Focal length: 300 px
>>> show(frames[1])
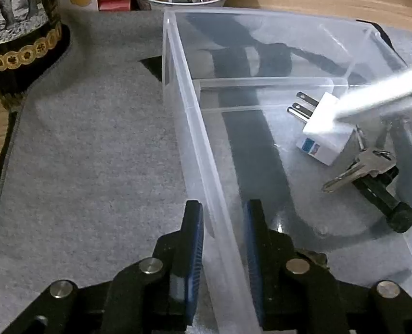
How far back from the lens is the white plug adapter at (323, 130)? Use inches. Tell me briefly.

About 7.0 inches.

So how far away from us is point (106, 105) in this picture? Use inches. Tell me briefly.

Around 8.1 inches.

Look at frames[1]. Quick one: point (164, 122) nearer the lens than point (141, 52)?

Yes.

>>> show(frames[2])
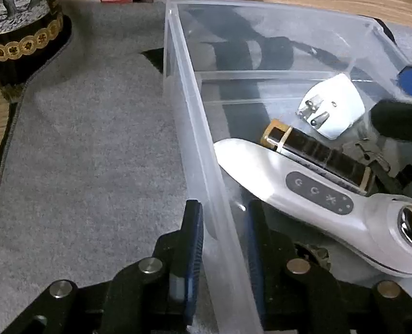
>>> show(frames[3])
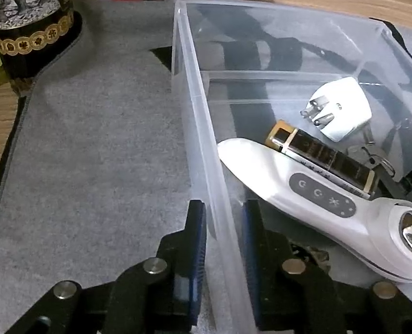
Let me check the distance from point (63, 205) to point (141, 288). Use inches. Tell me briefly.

Close to 4.4 inches.

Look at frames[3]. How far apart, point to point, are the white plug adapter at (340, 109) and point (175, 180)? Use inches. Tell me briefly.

Estimated: 4.7 inches.

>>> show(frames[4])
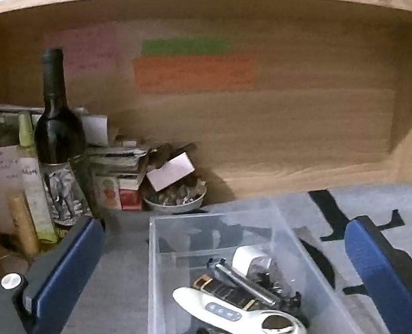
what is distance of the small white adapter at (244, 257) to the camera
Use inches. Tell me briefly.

Depth: 13.3 inches.

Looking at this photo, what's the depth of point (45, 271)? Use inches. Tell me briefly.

About 3.0 inches from the camera.

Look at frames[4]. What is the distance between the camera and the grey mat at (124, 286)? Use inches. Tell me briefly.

Somewhere near 13.3 inches.

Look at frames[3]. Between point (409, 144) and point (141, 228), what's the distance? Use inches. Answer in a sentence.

I'd say 7.4 inches.

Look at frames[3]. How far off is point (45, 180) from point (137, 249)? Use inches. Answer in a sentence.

I get 2.9 inches.

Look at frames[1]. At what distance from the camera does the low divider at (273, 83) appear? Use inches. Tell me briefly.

About 8.7 inches.

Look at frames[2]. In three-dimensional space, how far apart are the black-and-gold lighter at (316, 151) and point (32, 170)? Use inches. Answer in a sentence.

It's about 7.2 inches.

